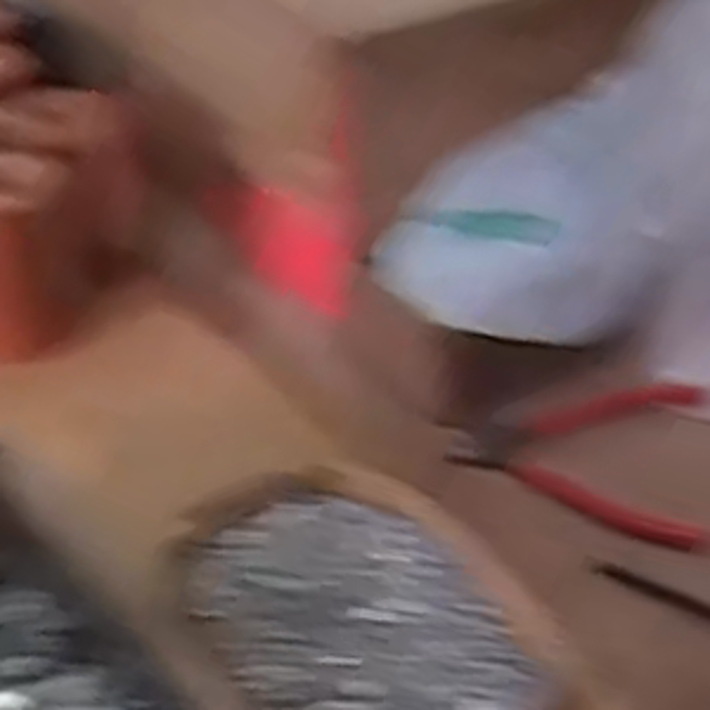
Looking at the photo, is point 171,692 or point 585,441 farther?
point 585,441

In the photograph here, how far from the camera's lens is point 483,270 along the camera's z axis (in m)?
0.703

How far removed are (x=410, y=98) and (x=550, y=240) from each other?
0.121 m

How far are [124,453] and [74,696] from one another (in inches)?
7.68

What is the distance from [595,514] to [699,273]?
5.28 inches

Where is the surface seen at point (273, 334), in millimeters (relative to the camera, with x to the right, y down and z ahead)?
(-49, -12, 850)

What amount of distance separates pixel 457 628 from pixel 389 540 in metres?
0.060

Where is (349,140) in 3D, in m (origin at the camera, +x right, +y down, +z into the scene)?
(-0.004, -0.117, 0.791)

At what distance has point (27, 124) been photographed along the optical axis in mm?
822

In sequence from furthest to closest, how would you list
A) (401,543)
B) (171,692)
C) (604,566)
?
1. (604,566)
2. (401,543)
3. (171,692)

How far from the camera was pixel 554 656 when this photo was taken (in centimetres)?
55.6

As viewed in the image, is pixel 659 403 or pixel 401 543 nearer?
pixel 401 543

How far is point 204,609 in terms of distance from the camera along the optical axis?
56.9cm

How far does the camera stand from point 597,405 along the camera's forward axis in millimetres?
763

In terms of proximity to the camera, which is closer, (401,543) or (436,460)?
(401,543)

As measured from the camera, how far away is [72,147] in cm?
81.6

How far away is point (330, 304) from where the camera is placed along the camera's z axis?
84.0 cm

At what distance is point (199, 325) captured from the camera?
2.729ft

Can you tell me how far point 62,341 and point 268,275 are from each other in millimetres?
132

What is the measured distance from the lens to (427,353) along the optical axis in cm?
78.2

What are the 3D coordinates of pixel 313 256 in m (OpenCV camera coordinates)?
(-0.024, -0.057, 0.827)

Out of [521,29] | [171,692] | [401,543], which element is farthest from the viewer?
[521,29]

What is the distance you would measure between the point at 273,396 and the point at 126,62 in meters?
0.339
